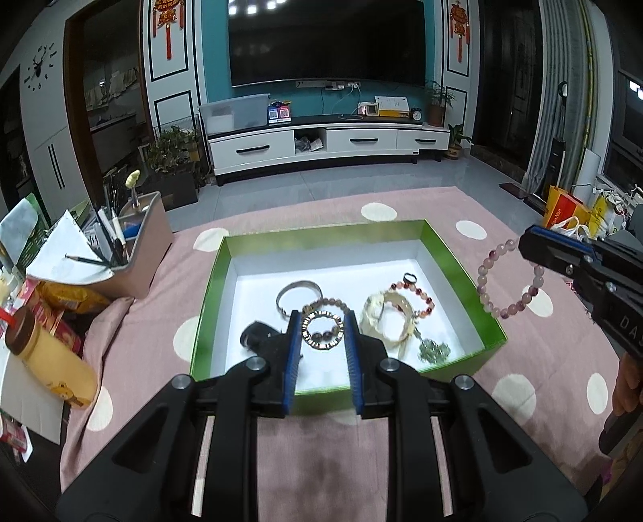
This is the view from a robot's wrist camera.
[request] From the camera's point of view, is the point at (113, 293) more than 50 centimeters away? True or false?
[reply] false
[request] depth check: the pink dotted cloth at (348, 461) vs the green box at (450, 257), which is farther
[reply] the green box
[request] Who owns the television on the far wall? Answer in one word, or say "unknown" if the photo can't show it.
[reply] Unknown
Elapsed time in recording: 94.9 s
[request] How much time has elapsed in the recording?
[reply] 94.9 seconds
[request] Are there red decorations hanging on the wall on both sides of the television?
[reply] Yes, a red decoration hangs on each side of the television.
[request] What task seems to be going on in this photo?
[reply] Grippers seem to be moving bracelets into or out of a shallow tray, with one bracelet held up at the right.
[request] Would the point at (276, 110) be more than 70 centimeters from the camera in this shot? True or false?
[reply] true
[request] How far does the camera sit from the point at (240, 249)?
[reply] 31.3 centimeters
